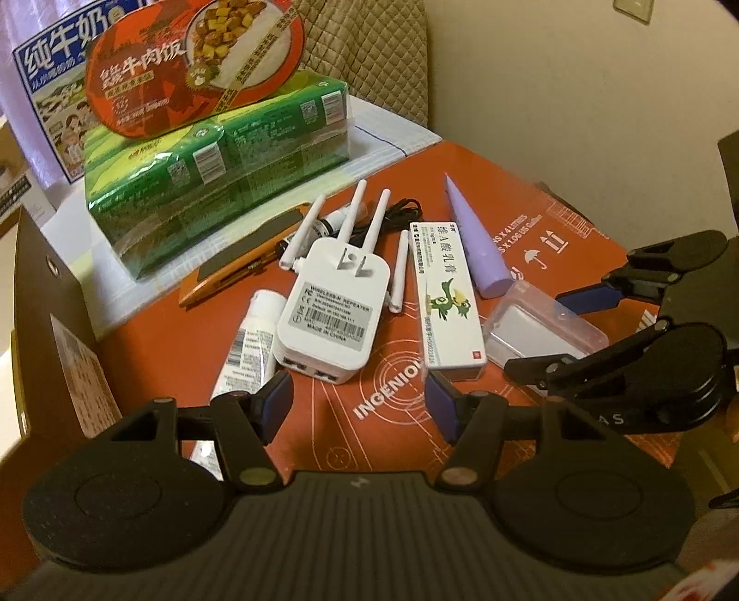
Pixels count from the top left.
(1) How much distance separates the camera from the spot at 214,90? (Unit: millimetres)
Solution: Estimated at 252 mm.
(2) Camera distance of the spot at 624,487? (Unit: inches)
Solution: It's 1.8 in away.
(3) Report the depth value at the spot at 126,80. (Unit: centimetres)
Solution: Estimated at 20.8 cm.
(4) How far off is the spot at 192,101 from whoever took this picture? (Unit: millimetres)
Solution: 249 mm, roughly.
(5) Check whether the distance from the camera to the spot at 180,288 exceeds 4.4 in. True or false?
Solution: True
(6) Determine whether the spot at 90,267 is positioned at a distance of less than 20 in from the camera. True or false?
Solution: True
